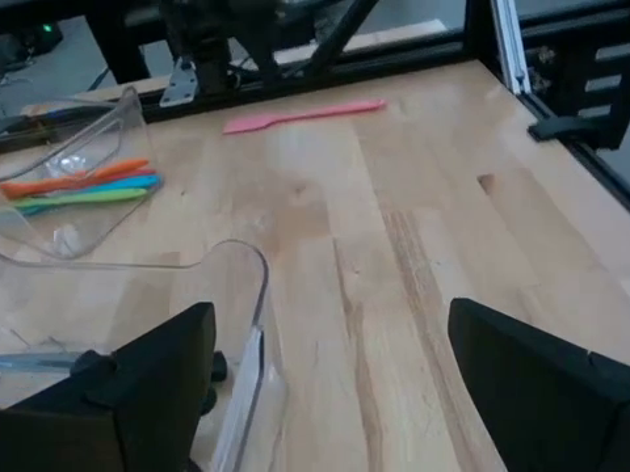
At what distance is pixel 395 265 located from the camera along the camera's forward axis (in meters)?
0.33

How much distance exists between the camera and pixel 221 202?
1.410 ft

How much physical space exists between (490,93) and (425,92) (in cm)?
7.2

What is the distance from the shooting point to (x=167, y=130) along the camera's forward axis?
1.854 ft

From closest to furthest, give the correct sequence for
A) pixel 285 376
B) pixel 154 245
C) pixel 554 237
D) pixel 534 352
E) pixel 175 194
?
pixel 534 352, pixel 285 376, pixel 554 237, pixel 154 245, pixel 175 194

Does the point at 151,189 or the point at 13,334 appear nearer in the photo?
the point at 13,334

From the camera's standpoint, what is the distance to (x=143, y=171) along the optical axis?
47.0 centimetres

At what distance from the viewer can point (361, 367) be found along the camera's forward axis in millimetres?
275

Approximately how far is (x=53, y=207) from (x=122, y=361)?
47.4 centimetres

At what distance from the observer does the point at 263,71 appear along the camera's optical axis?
1.935ft

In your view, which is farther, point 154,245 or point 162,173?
point 162,173

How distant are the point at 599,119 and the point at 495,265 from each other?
456 mm

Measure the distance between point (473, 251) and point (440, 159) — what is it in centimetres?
12.7

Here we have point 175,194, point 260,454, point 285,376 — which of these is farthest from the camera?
point 175,194

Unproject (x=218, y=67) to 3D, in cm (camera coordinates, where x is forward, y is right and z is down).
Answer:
(57.4, -13.2, -23.0)

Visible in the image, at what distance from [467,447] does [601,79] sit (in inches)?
22.62

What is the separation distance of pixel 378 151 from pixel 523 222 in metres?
0.16

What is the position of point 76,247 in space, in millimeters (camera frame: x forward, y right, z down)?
(409, -238, 11)

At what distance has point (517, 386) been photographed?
0.08 meters

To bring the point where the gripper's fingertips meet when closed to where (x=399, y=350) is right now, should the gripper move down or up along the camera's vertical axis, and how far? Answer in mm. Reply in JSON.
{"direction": "down", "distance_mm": 55}

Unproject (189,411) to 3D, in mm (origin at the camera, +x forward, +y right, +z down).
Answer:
(86, -26, 36)

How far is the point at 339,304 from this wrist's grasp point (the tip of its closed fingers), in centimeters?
20.8

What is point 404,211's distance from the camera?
1.242 ft

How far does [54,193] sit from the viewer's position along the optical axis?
17.90 inches

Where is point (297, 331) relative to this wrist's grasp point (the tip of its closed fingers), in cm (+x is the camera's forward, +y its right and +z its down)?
(19.4, -1.6, 4.8)

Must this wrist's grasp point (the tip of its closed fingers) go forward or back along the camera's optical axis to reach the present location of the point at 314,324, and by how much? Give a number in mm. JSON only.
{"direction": "forward", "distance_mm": 195}

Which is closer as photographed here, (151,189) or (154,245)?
(154,245)
